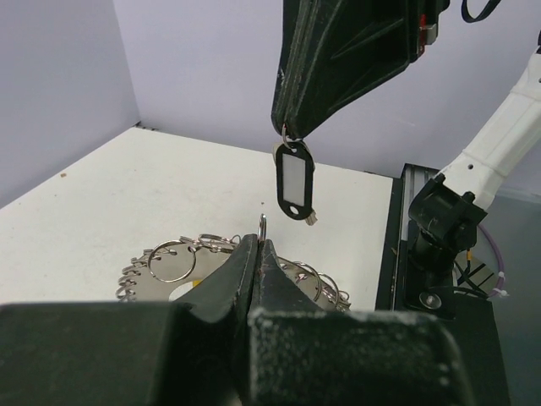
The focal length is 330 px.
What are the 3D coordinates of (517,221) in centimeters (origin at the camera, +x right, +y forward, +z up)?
(48.0, 63.3, -2.8)

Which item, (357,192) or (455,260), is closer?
(455,260)

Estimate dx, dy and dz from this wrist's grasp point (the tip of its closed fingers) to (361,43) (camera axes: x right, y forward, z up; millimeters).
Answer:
(48, 6, 94)

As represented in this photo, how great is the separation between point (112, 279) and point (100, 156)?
1.328 ft

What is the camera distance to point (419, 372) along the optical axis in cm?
3.0

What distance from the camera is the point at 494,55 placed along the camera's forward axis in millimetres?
591

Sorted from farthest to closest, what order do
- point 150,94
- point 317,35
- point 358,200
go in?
1. point 150,94
2. point 358,200
3. point 317,35

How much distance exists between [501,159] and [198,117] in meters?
0.715

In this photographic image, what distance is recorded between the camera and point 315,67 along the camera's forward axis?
146 millimetres

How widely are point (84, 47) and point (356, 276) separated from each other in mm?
760

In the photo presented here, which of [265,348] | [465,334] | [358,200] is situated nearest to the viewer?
[265,348]

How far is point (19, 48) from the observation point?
616mm

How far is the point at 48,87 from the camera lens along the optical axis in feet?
2.249

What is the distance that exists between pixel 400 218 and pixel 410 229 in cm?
4.1

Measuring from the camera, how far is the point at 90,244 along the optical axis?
56.4 cm

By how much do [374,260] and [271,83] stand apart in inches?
18.49

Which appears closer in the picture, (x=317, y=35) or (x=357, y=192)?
(x=317, y=35)

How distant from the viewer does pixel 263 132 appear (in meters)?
0.858

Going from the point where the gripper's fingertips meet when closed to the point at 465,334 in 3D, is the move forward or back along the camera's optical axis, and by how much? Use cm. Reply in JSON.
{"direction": "forward", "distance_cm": 29.5}

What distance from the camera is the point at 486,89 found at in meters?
0.625

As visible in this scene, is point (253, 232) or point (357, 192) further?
point (357, 192)

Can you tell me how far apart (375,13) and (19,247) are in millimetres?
639

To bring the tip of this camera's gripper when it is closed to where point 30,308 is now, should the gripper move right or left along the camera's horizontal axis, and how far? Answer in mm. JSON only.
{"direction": "left", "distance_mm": 19}

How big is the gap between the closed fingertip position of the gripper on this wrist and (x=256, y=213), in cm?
48.9

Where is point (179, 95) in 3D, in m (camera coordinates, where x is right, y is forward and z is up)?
(-0.238, 0.886, 0.298)

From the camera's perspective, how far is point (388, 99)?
2.301ft

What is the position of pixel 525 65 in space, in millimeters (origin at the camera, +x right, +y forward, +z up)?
(454, 582, 250)
